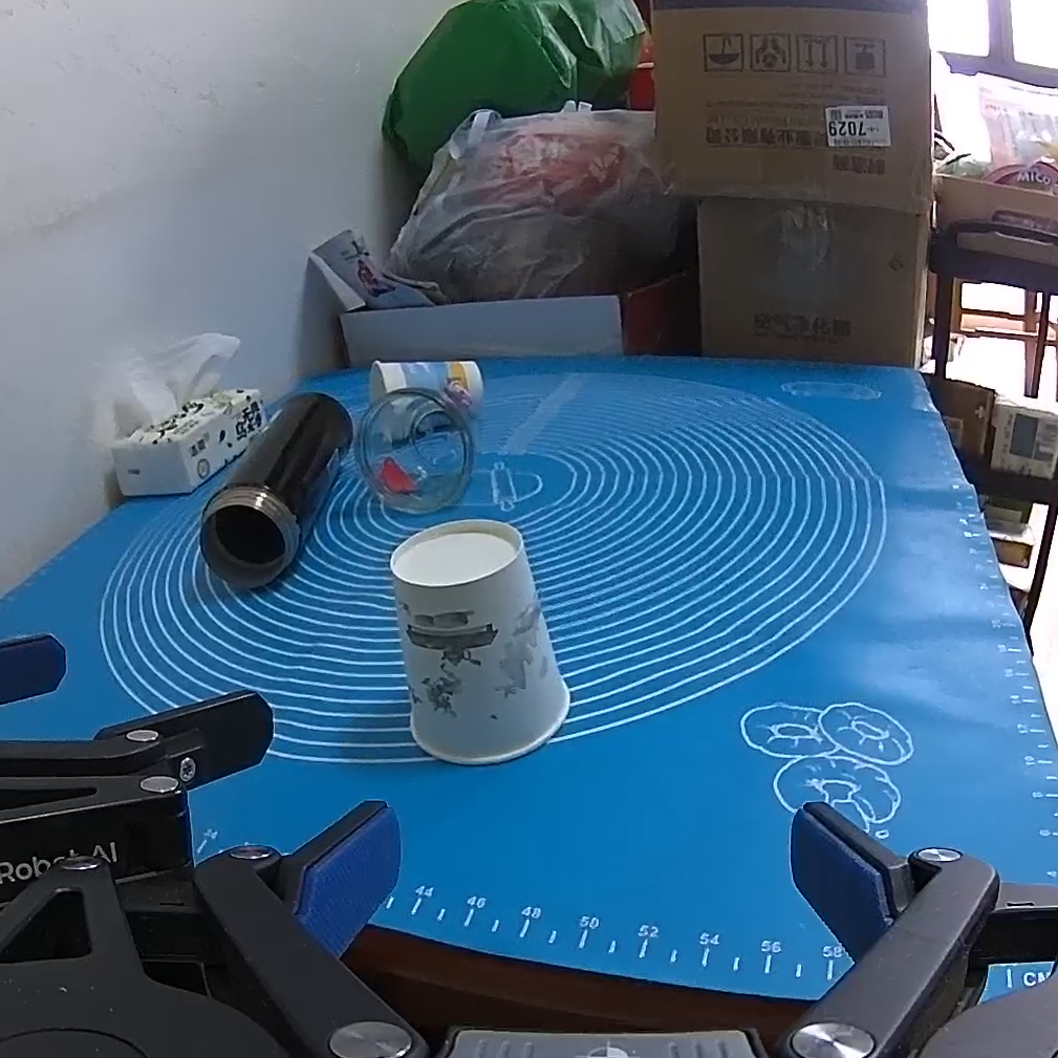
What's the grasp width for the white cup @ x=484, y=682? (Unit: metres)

0.056 metres.

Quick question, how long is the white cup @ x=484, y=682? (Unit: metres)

0.095 metres.

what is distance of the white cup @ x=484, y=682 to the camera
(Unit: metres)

0.289 metres.

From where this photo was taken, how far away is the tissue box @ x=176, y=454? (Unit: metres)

0.565 metres.

